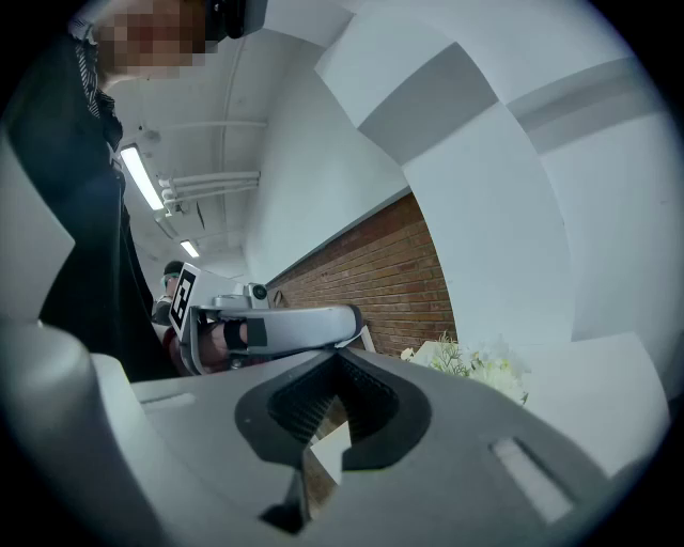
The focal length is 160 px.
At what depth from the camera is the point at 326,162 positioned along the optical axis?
0.834 m

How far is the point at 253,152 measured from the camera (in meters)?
1.818

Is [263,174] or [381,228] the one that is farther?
[263,174]

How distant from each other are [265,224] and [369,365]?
2.284m

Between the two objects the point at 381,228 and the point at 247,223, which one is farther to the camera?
the point at 247,223

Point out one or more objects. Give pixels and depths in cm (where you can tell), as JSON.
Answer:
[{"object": "table", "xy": [599, 380]}, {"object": "brick wall", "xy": [395, 267], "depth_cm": 84.8}]

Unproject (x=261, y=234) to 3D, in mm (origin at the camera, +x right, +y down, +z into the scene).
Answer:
(-1219, -546, 2263)

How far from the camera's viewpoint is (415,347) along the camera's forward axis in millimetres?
872

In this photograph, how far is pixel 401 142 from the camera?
1.378ft

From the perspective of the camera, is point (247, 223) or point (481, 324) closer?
point (481, 324)

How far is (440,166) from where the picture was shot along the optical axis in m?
0.387

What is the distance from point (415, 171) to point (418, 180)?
1.24 inches

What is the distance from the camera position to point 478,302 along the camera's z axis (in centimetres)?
41.0

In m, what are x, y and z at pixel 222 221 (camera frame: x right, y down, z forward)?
(-2.763, -1.137, 3.172)

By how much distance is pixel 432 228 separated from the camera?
1.553ft

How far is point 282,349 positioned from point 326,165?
1001 mm

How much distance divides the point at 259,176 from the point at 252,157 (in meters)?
0.452

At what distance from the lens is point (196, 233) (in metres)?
3.009
